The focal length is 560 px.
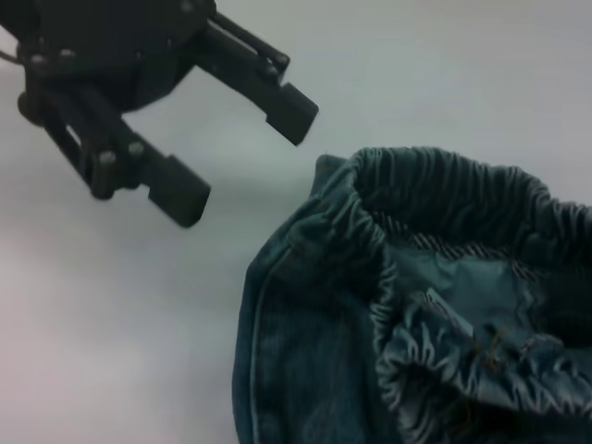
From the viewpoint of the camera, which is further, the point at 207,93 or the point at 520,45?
the point at 520,45

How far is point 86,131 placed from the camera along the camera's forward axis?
0.185 meters

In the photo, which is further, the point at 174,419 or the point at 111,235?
the point at 111,235

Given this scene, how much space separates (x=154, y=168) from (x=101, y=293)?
4.45 inches

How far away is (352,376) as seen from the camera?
0.799 feet

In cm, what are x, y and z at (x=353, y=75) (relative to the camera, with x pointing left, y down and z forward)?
(-3.6, -10.4, 39.6)

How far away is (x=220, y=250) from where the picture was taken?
29.5 centimetres

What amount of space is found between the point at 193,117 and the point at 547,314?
231 mm

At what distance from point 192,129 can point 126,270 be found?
106mm

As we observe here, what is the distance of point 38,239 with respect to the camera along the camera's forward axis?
0.943 feet

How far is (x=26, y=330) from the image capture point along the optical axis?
0.258 metres

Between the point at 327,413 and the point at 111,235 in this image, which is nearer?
the point at 327,413

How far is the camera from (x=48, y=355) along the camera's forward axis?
0.252 meters

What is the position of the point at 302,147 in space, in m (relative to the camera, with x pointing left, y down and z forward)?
(0.000, -0.047, 0.348)

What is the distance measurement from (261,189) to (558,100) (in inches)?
9.14

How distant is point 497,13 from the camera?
0.464m

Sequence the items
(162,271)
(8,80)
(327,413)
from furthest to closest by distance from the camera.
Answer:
1. (8,80)
2. (162,271)
3. (327,413)

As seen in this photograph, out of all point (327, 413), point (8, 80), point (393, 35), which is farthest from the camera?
point (393, 35)

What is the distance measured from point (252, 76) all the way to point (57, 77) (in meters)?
0.084

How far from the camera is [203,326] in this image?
10.58 inches

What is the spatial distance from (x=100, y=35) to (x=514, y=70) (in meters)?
0.321

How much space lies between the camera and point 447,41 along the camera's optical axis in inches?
17.03

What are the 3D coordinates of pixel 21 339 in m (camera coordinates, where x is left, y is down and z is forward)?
(0.126, 0.053, 0.255)
